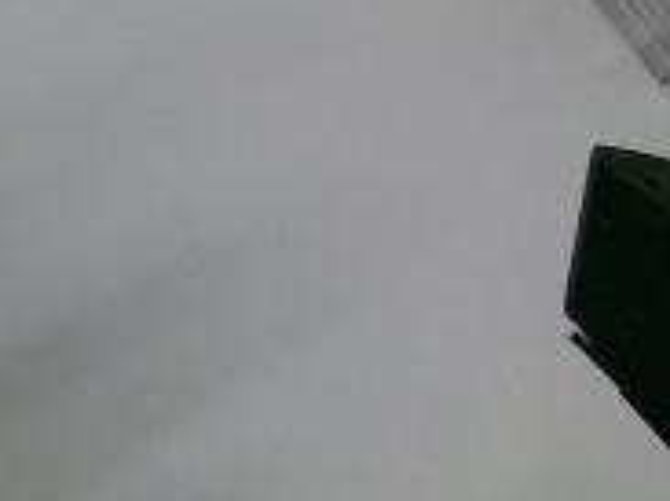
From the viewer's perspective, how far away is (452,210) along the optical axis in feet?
0.876

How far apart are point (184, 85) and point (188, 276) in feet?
0.202

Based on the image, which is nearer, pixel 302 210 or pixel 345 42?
pixel 302 210

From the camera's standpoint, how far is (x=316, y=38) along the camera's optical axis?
26.8 cm

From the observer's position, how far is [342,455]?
0.712 feet

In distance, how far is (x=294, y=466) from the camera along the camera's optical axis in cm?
20.9

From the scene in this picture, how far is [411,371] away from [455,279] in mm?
36

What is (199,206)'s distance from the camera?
223mm

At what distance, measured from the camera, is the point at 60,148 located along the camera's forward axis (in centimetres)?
20.9

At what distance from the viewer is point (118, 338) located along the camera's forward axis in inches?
7.83

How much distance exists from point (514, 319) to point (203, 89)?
12.1 centimetres

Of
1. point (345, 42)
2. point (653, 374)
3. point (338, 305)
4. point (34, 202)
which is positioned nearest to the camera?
point (653, 374)

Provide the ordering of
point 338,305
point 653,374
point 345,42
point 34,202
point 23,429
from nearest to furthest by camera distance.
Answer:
point 653,374, point 23,429, point 34,202, point 338,305, point 345,42

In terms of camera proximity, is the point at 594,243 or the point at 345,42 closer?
the point at 594,243

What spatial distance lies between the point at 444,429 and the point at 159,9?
0.153m

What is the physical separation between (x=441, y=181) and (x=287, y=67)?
0.063 metres

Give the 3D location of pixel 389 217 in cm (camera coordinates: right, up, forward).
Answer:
(1.6, 1.1, 25.4)

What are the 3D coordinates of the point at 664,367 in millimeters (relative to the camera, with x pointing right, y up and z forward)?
(35, -13, 94)

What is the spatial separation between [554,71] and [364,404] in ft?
0.539

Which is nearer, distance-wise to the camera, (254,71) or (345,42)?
(254,71)

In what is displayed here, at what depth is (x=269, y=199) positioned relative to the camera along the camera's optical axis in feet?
0.771

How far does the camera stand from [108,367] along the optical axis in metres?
0.195

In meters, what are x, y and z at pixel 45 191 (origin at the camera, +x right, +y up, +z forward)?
(-0.077, 0.015, 0.203)
